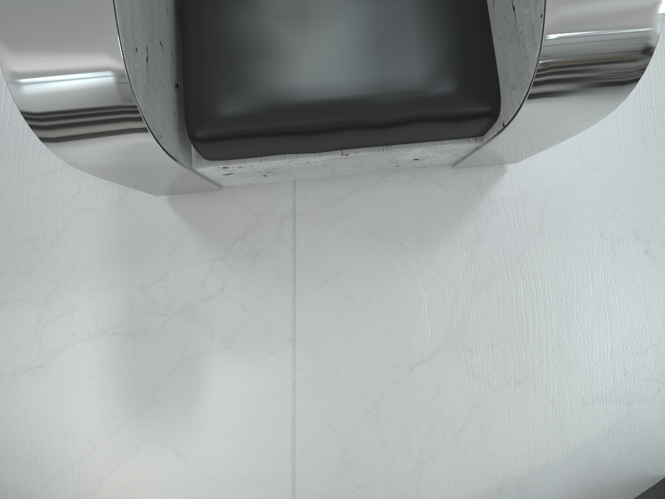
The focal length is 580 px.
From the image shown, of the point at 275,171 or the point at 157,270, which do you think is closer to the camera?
the point at 275,171

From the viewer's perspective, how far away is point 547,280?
1329 mm

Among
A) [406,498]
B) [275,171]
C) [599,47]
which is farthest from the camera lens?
[406,498]

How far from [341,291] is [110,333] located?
21.4 inches

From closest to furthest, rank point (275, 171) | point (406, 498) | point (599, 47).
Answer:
point (599, 47) → point (275, 171) → point (406, 498)

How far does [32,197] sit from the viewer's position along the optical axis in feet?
4.38

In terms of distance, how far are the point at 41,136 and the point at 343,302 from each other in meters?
0.75

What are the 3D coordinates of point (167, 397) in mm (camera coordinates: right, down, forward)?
(-379, 380, 1321)

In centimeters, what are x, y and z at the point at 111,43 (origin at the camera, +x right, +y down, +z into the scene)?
(-27, -23, 70)

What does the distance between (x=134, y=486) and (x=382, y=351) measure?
0.65 m

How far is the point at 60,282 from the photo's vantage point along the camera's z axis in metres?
1.33

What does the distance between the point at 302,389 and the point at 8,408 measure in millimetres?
674

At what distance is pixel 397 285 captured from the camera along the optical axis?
1.33 m

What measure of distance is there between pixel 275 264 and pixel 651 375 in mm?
903

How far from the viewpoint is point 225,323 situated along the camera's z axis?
1326 millimetres

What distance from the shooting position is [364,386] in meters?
1.32

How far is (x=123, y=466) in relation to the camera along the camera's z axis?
1.32 metres

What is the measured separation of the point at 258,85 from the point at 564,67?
1.46ft

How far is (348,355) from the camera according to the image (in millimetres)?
1323

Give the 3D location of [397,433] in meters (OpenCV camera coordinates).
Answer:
(0.15, 0.46, 1.32)

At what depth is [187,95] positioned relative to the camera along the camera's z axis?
0.91 metres

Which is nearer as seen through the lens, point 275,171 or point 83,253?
point 275,171
